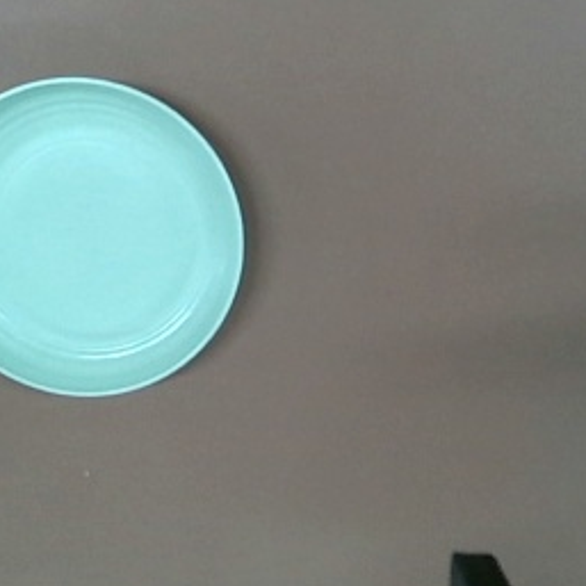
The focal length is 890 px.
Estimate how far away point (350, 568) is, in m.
0.61
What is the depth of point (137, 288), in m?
0.56
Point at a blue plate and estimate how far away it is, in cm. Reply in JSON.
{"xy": [80, 235], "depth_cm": 55.6}
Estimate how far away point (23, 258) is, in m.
0.56
